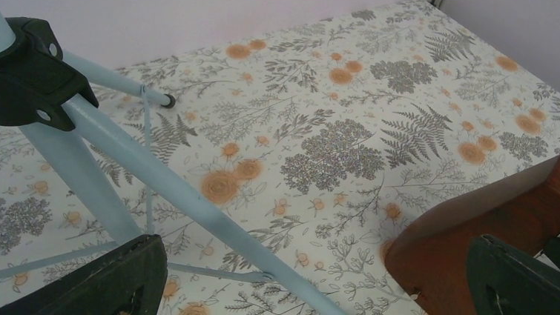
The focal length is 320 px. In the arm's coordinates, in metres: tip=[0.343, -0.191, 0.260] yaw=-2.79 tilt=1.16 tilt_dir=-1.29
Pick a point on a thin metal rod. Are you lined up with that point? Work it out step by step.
Thin metal rod: pixel (96, 127)
Going straight down, the gripper lands: below the image
Error right in the image ~ -0.093 m
Error up in the image ~ 0.057 m
Image right, in the arm's axes = (cos(yaw), sin(yaw)) = (cos(-2.79), sin(-2.79)) = (-0.939, -0.344)
Image up, in the arm's axes = (-sin(yaw), cos(yaw)) = (0.344, -0.939)
Move = error right * image right + error up * image up = -0.093 * (-0.939, -0.344) + 0.057 * (0.344, -0.939) = (0.107, -0.022) m
Target = tip + move = (0.343, -0.191) + (0.107, -0.022) = (0.450, -0.213) m
Length of the move = sqrt(0.107**2 + (-0.022)**2) = 0.109 m
Lined up (within 0.02 m)? 0.109 >= 0.02, so no
